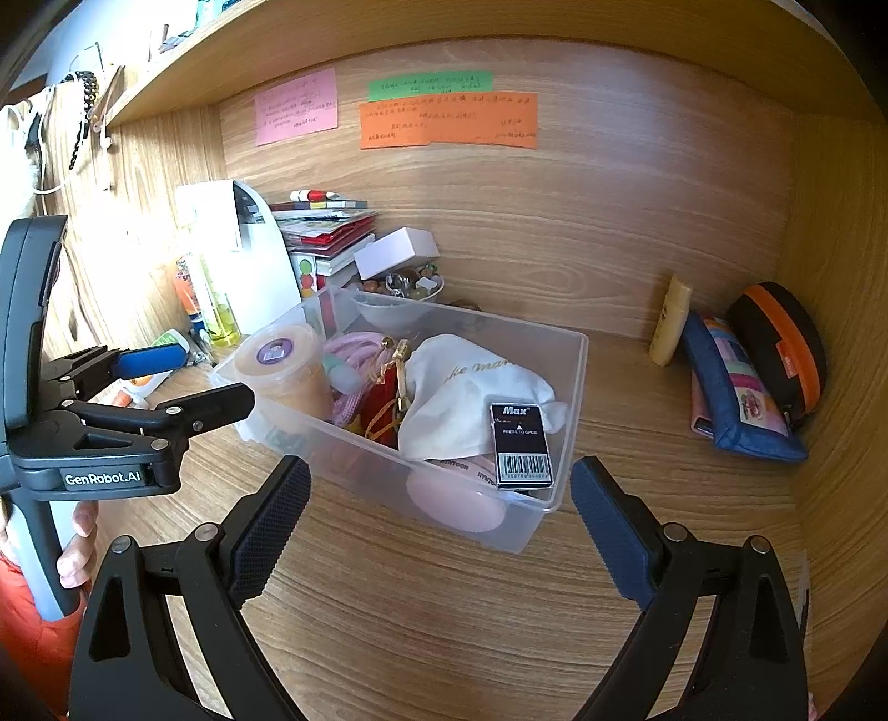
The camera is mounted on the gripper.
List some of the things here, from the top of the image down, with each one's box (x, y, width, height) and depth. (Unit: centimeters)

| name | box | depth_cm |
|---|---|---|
| pink sticky note | [255, 68, 83, 78] | 32.2 |
| green sticky note | [369, 70, 123, 31] | 26.6 |
| orange sticky note | [359, 92, 179, 57] | 28.2 |
| small white box | [355, 227, 84, 53] | 33.5 |
| yellow liquid bottle | [184, 253, 56, 94] | 37.6 |
| yellow tube bottle | [649, 275, 43, 91] | 28.8 |
| clear plastic bin | [239, 288, 349, 264] | 18.9 |
| white drawstring pouch | [398, 334, 170, 126] | 18.5 |

